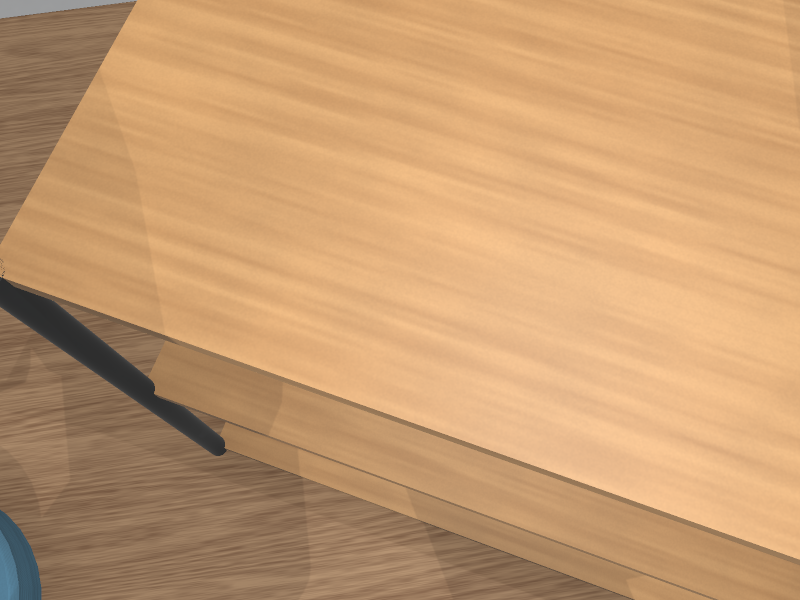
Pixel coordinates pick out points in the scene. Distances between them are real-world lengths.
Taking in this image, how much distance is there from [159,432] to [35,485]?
2.96 inches

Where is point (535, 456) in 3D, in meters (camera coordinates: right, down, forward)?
(0.033, 0.038, 0.205)

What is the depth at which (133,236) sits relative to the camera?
0.227m

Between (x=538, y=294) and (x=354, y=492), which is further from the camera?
(x=354, y=492)

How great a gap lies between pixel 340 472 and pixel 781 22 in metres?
0.324

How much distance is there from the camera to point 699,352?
0.213 m

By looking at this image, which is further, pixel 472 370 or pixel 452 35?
pixel 452 35

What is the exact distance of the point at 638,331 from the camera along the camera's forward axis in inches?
8.46

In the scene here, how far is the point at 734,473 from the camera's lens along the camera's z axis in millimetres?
202

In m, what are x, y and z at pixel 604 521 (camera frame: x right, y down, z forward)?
(0.081, 0.087, 0.330)

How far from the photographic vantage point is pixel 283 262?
22.3 cm

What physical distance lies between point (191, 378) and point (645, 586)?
26.9cm

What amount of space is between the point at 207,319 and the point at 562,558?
0.306 meters

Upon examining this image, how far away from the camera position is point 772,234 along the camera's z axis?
8.78 inches

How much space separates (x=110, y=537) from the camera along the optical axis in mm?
470

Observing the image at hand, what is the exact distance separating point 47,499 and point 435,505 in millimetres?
222

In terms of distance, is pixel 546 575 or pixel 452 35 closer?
pixel 452 35

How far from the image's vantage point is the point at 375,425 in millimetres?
345

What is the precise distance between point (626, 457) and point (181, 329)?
0.117 metres

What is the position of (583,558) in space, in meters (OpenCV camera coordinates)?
(0.100, 0.140, 0.454)

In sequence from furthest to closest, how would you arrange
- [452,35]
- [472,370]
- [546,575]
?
[546,575] > [452,35] > [472,370]

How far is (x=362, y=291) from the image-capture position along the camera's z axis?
22.0 centimetres

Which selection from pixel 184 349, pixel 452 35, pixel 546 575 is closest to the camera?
pixel 452 35
